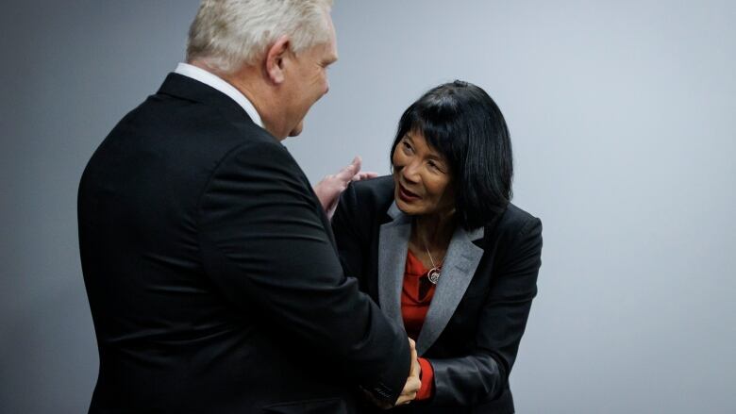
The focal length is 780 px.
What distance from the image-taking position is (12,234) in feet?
8.78

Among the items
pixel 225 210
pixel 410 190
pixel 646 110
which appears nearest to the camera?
pixel 225 210

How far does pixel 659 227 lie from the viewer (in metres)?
2.50

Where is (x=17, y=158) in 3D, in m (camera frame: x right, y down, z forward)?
(-1.19, -0.16, 2.64)

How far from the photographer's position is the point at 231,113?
1059mm

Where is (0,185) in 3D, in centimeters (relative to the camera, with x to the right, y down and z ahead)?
(-126, -7, 265)

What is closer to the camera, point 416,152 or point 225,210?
point 225,210

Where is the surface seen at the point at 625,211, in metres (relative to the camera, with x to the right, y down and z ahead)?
(0.83, 0.02, 2.50)

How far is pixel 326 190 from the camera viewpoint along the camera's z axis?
5.94 ft

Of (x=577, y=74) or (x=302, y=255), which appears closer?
(x=302, y=255)

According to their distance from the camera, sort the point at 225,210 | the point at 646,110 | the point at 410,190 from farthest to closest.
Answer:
the point at 646,110 > the point at 410,190 > the point at 225,210

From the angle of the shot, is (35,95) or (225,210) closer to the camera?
(225,210)

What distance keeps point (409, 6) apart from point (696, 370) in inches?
59.9

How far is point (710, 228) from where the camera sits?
2492 mm

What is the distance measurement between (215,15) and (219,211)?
1.03 ft

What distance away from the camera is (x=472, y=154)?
1585mm

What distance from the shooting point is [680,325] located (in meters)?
2.54

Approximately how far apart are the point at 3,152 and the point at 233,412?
194cm

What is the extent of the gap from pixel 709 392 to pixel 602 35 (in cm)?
123

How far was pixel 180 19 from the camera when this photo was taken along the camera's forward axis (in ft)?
8.43

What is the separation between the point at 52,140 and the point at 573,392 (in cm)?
196

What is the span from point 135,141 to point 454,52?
1.61 meters

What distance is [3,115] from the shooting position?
8.61 ft
